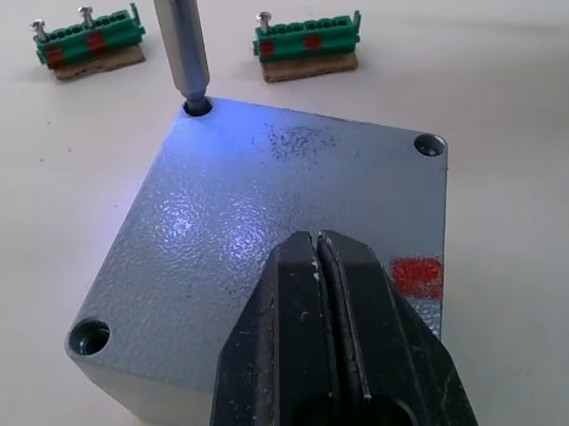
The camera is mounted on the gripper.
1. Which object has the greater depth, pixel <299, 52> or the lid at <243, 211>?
Pixel <299, 52>
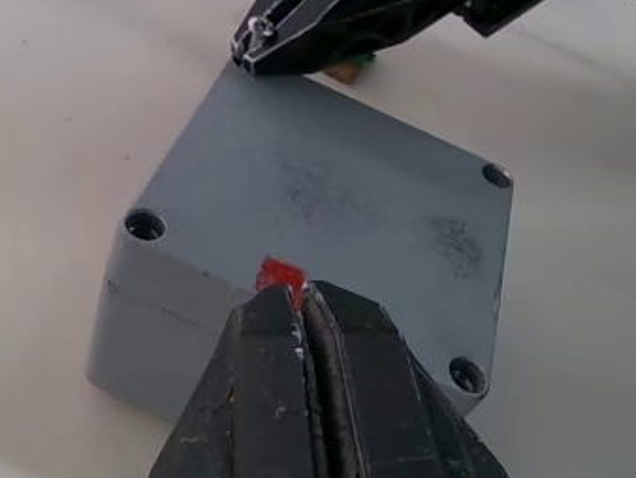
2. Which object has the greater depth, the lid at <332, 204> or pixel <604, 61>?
Pixel <604, 61>
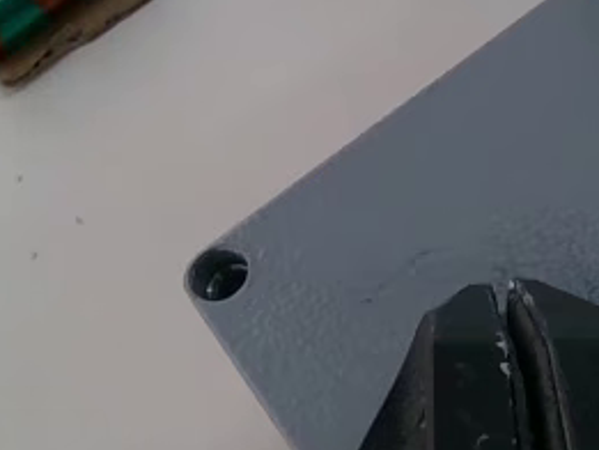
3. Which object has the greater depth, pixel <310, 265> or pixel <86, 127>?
Pixel <86, 127>
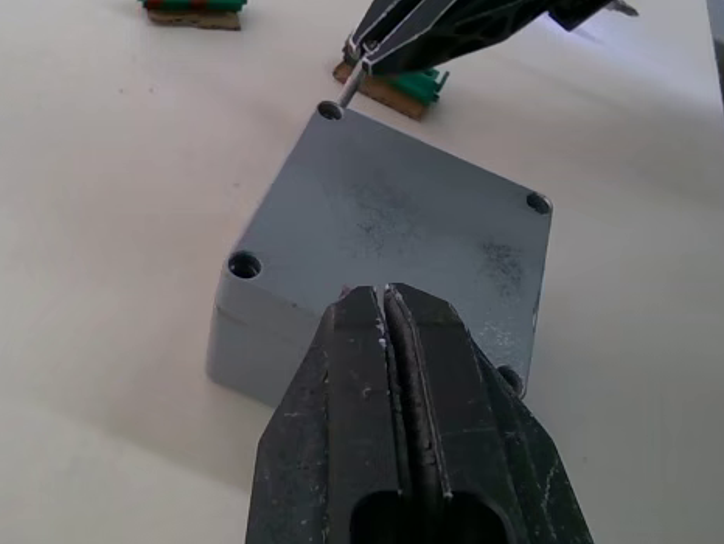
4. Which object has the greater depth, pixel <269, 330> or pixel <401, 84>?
Pixel <401, 84>
